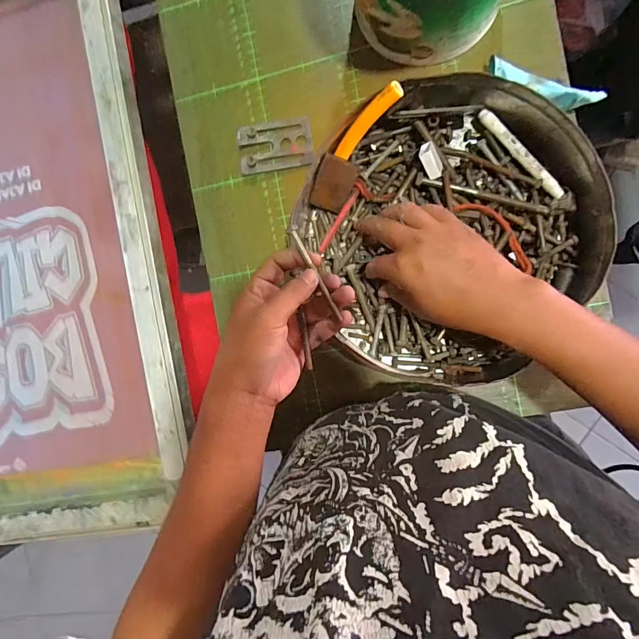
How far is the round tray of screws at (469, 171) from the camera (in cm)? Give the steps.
Edge pixels: (288, 228), (615, 228)
True size ≈ 31.1 cm
Size in the image = 615 - 288 = 327 px
Focal length ≈ 400 px
Depth = focal length × true size / size in the image = 400 × 31.1 / 327 = 38.0 cm
